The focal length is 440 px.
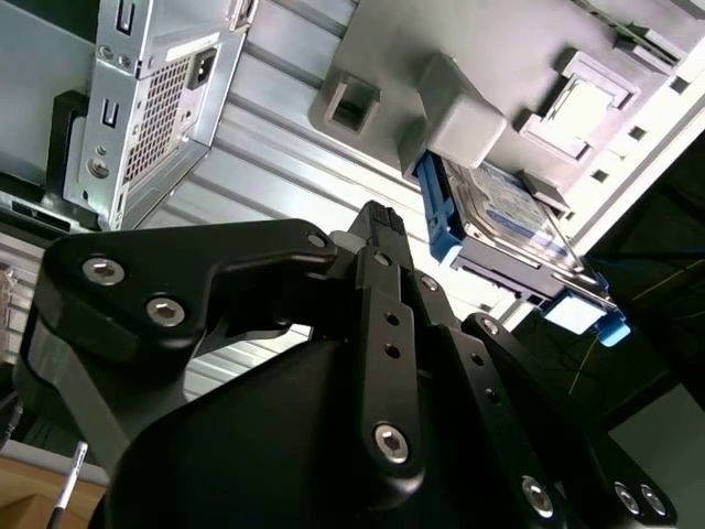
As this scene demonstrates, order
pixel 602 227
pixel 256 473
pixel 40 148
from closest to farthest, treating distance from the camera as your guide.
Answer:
1. pixel 256 473
2. pixel 40 148
3. pixel 602 227

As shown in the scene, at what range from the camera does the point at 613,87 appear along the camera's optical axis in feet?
0.995

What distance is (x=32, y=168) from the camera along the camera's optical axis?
0.203 m

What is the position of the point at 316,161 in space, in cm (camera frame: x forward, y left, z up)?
(36.3, 2.9, 8.4)

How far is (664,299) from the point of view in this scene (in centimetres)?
140.8

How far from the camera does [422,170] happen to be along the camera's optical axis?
0.306 meters

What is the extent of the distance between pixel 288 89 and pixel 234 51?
0.152ft

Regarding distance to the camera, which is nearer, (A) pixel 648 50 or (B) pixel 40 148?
(B) pixel 40 148

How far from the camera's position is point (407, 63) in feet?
1.025

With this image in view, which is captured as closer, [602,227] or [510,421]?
[510,421]

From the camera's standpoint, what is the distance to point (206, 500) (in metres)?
0.054

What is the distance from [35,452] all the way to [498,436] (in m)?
1.155

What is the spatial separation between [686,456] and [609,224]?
1592 mm

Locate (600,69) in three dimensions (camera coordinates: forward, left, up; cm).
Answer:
(29.6, -17.1, 13.2)

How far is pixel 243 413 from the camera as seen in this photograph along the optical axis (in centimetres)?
6.7

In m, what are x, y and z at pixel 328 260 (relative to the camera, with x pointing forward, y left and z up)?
(0.113, 0.006, 0.000)

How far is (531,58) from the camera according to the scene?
305mm

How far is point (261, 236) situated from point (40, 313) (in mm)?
47

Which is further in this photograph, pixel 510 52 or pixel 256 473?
pixel 510 52

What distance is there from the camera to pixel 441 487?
0.070 meters

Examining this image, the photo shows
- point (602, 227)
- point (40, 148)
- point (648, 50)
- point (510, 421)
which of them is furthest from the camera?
point (602, 227)

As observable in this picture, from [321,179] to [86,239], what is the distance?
0.992 feet

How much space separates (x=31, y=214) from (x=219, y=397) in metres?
0.197
